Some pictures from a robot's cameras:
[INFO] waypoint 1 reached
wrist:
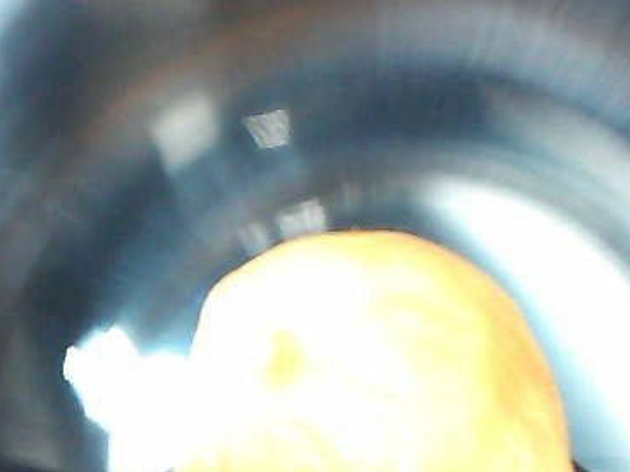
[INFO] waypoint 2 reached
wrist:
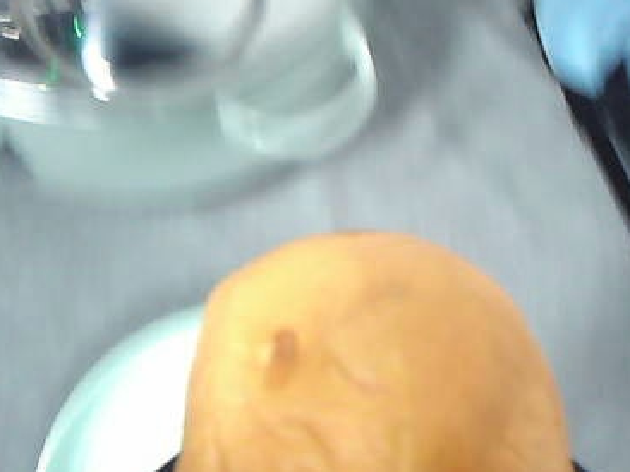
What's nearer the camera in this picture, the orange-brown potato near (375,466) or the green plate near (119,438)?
Going with the orange-brown potato.
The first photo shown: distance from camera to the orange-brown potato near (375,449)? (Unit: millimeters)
Depth: 82mm.
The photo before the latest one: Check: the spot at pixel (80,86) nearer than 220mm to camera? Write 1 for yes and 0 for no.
1
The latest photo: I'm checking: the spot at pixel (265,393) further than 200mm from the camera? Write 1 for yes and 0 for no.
0
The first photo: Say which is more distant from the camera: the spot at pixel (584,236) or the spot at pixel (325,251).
The more distant is the spot at pixel (584,236).
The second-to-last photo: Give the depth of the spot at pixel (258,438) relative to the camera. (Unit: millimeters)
Depth: 86mm.
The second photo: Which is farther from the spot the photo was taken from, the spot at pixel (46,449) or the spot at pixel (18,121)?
The spot at pixel (46,449), it's more distant.
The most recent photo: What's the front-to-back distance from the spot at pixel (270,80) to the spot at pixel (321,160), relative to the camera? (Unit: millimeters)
About 125mm.
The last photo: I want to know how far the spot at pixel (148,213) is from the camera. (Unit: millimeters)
It's 440mm away.
